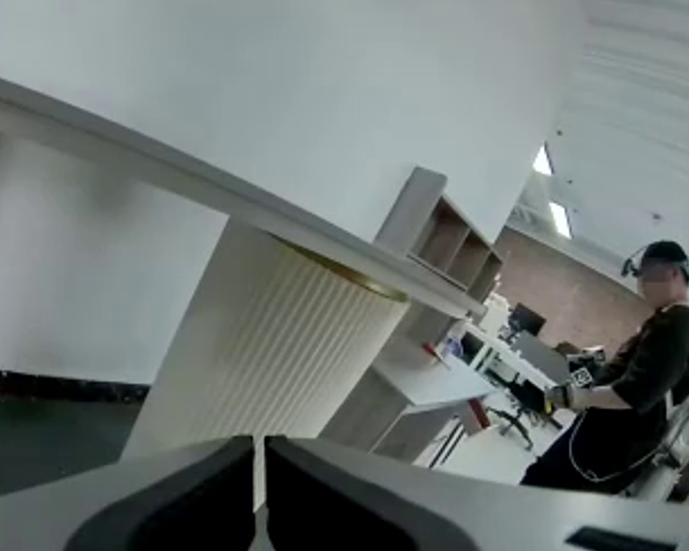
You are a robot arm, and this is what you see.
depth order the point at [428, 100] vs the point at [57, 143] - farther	the point at [428, 100]
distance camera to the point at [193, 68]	20.7in
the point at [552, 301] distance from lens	174.0in
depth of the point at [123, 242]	24.3in
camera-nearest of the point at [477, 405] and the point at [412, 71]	the point at [412, 71]
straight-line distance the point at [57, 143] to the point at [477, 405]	62.3in
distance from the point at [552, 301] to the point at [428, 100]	171.3in
